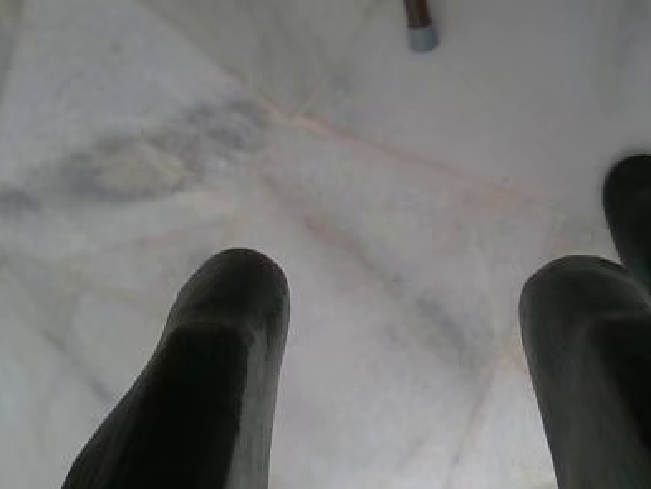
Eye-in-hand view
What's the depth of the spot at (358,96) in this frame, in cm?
64 centimeters.

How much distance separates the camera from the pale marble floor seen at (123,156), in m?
0.72 meters.

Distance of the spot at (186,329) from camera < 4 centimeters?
Nope.

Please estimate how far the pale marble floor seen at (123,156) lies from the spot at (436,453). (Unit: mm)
435 millimeters.

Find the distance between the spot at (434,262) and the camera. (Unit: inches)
25 inches.

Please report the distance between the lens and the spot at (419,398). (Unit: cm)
66 centimeters.

